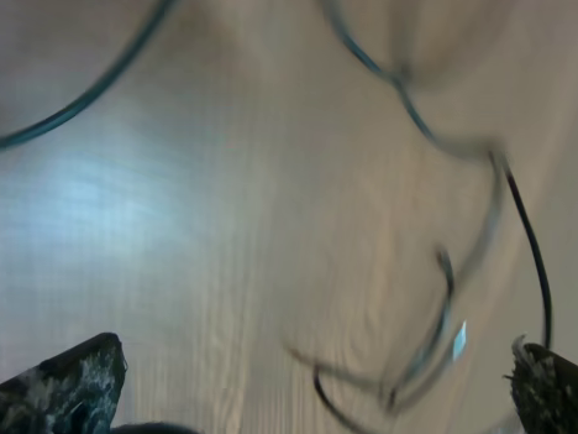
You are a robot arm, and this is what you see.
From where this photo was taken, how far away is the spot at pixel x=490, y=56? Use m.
0.280 metres
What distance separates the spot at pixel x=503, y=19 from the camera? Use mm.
272 millimetres
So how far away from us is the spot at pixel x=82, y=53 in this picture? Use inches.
5.8 inches
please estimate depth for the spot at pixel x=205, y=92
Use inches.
7.0 inches
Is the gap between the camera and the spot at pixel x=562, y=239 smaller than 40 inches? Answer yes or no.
Yes
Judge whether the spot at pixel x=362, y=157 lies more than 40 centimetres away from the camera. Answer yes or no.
No
